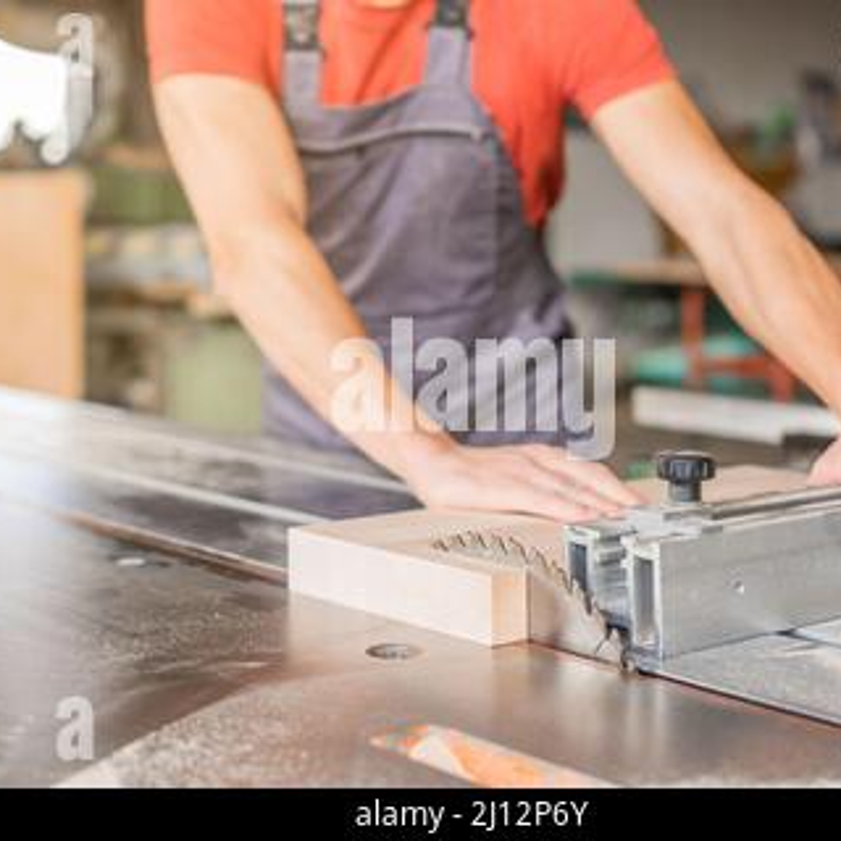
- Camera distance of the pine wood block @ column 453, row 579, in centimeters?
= 190
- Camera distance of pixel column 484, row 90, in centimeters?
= 279
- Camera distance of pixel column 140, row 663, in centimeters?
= 183
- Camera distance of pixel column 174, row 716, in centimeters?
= 173
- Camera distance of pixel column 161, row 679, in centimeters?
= 180
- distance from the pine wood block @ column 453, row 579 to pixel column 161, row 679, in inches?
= 10
